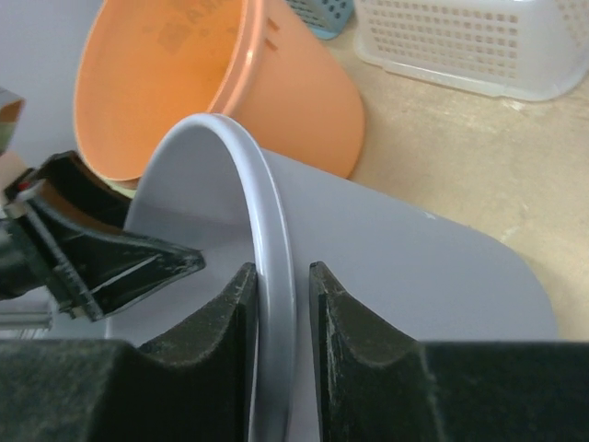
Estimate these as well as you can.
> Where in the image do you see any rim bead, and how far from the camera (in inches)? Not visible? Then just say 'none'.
[272, 221], 5.7 inches
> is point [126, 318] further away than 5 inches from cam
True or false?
true
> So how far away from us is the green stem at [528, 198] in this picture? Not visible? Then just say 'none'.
none
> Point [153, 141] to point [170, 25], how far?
5.2 inches
